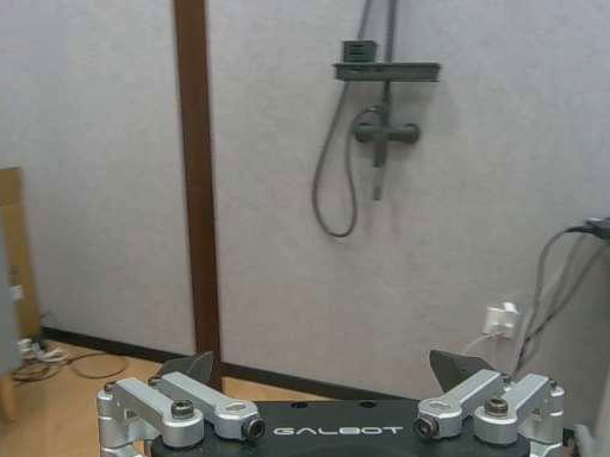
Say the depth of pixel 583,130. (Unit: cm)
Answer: 125.5 cm
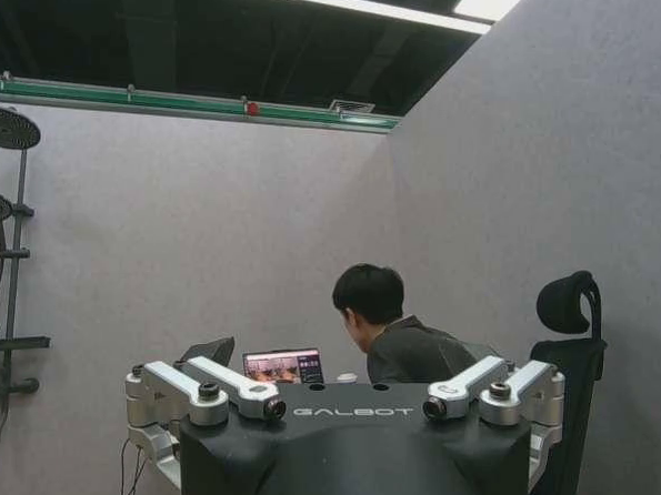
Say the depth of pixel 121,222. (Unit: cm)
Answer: 193.8 cm
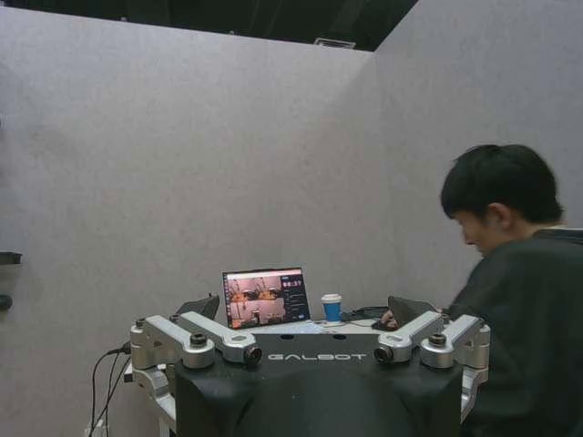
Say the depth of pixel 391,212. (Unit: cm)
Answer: 189.4 cm
